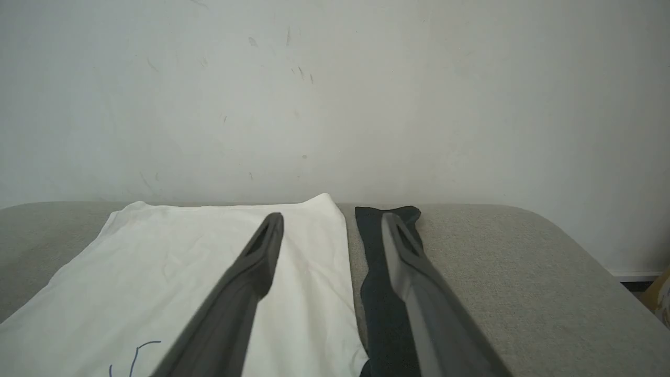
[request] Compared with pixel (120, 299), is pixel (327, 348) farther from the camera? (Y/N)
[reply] N
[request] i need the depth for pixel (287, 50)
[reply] 43.4 cm
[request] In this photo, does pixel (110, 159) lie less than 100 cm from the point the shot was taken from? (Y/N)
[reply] Y
